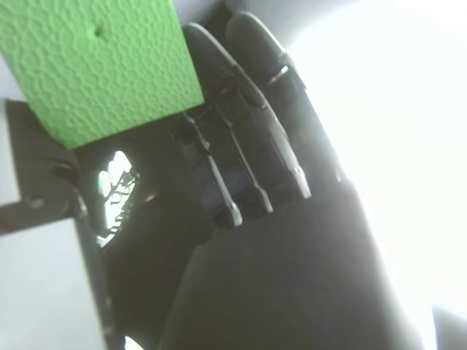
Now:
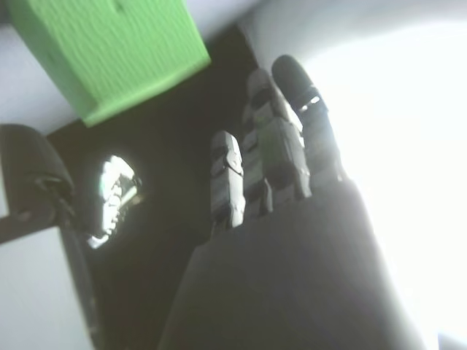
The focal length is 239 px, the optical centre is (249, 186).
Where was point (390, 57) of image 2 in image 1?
[394, 20]
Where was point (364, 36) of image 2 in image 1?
[363, 0]
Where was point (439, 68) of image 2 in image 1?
[449, 27]
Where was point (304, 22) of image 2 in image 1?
out of view
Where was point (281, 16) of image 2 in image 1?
out of view
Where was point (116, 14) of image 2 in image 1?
moved
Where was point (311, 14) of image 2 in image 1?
out of view
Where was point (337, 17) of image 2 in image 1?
out of view
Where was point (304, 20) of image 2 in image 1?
out of view
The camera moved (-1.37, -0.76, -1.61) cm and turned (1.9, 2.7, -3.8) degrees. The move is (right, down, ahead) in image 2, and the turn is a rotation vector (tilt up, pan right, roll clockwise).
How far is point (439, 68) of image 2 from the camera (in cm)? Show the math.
Match in image 1: (449, 27)
Lens distortion: too large to triangulate
Estimated depth ≈ 28.0 cm
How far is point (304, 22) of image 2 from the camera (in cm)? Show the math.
Match in image 1: out of view, so can't triangulate
Estimated depth ≈ 35.5 cm
